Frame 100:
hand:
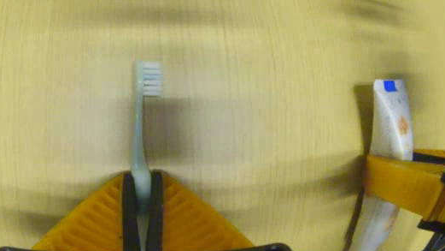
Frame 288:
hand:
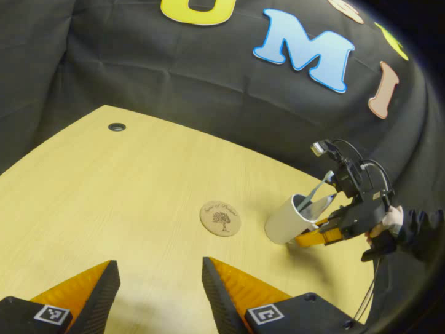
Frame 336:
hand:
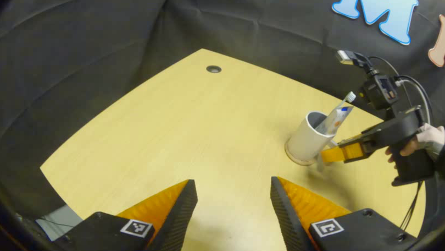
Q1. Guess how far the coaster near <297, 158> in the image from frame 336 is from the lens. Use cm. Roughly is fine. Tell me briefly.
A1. Maybe 41 centimeters.

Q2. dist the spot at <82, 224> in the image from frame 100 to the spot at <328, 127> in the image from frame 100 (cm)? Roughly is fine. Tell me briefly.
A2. Estimated: 16 centimeters.

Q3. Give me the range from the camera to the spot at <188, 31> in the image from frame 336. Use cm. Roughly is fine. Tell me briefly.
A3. Roughly 87 centimeters.

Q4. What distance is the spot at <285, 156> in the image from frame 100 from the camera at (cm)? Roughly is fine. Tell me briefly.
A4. Looks like 17 centimeters.

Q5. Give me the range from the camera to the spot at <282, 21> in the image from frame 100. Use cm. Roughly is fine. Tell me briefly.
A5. About 16 centimeters from the camera.

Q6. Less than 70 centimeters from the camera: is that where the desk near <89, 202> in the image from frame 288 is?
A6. Yes.

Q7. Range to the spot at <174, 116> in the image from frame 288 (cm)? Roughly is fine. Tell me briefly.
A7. Roughly 84 centimeters from the viewpoint.

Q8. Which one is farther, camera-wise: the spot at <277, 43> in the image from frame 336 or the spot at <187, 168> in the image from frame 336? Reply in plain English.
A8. Looks like the spot at <277, 43> in the image from frame 336.

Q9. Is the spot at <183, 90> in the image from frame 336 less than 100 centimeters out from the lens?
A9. Yes.

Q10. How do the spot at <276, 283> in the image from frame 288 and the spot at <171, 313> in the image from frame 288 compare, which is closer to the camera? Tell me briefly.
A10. the spot at <171, 313> in the image from frame 288

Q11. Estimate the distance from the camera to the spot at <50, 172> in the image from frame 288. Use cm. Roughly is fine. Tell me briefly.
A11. Around 32 centimeters.

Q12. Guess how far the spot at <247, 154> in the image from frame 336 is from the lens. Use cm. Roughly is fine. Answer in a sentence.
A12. The depth is 41 centimeters.

